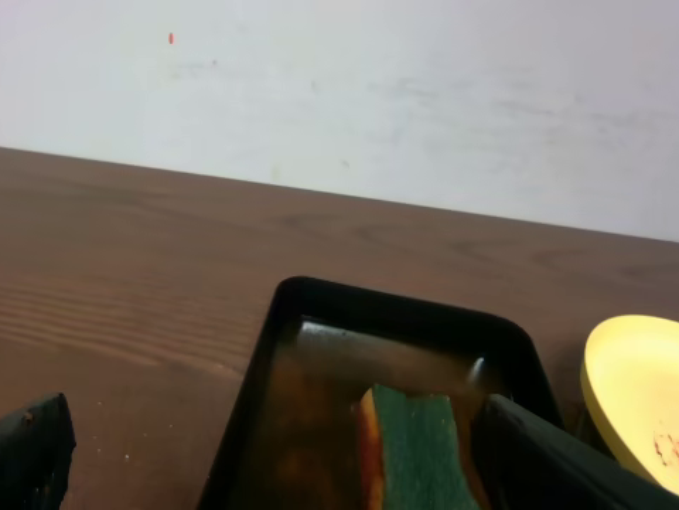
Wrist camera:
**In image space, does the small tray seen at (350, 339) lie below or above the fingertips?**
above

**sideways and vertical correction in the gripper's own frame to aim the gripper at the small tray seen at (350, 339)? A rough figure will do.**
right 2 inches; down 6 inches

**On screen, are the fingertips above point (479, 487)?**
yes

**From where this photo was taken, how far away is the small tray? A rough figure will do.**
14 inches

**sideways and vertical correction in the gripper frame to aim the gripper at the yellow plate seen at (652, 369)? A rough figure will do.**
right 11 inches; down 6 inches

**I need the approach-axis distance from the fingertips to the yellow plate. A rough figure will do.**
8 inches

